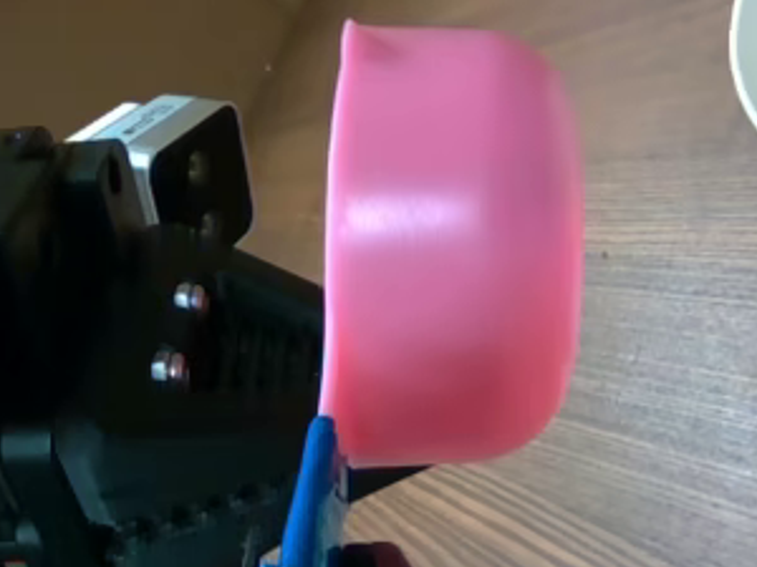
The real width of the pink scoop at pixel <455, 165> is roughly 0.036 m.
The distance between the camera and the pink scoop at pixel <455, 165> comes out to 0.109 m.
Measured along its longest side, the pink scoop at pixel <455, 165> is about 0.065 m.
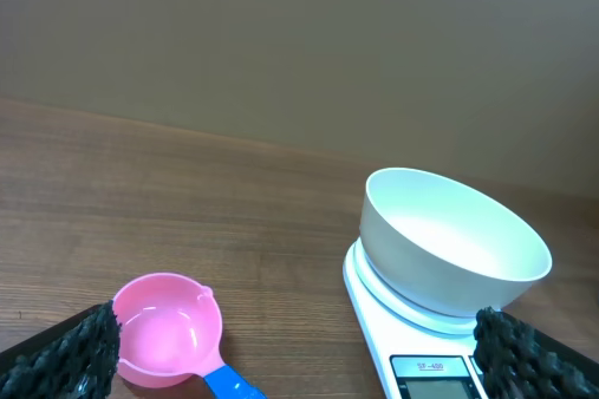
The real width of the bowl at pixel <455, 250> is roughly 0.134 m.
The distance between the camera and the small pink scoop at pixel <167, 311> comes out to 0.278 m.
